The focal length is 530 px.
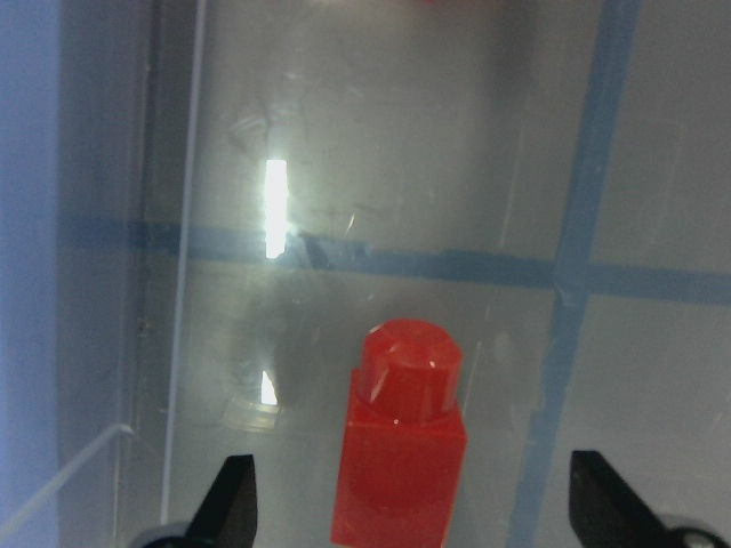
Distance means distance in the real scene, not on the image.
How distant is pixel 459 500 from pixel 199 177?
13.7cm

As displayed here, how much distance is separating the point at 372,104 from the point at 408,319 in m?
0.065

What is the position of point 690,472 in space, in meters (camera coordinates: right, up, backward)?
(0.109, -0.068, -0.178)

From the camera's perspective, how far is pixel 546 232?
156mm

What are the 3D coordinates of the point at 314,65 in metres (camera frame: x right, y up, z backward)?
(-0.015, 0.056, -0.143)

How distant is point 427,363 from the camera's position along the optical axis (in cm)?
13.3

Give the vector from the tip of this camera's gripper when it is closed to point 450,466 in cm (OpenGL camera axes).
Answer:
(0.8, 0.9, 2.7)

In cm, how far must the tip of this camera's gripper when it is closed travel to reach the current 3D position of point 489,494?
4.0

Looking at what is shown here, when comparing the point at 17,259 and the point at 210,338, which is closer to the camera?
the point at 17,259

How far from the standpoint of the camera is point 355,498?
136mm

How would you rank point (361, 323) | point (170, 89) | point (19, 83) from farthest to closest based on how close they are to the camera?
point (361, 323) → point (170, 89) → point (19, 83)

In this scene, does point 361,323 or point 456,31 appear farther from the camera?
point 361,323

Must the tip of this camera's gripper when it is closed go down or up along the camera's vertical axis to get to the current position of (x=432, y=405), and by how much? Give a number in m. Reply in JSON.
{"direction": "up", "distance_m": 0.024}

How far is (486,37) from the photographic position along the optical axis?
14.1 centimetres

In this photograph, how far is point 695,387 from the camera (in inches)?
6.68

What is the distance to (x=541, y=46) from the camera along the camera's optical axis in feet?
0.464

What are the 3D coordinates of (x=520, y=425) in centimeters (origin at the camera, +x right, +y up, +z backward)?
(4.9, -5.0, -17.4)

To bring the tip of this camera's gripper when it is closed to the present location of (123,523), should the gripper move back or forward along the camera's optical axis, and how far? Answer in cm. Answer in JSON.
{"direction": "forward", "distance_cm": 2.6}

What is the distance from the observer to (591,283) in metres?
0.160

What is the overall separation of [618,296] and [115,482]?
17.6 cm

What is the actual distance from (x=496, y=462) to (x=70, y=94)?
0.167 m

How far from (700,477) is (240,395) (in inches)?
6.22

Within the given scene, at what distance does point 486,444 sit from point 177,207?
124mm

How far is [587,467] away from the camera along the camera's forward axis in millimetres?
135

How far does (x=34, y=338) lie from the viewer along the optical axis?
0.138 metres

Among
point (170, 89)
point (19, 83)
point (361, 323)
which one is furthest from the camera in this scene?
point (361, 323)

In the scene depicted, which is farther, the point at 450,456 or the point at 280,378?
the point at 280,378
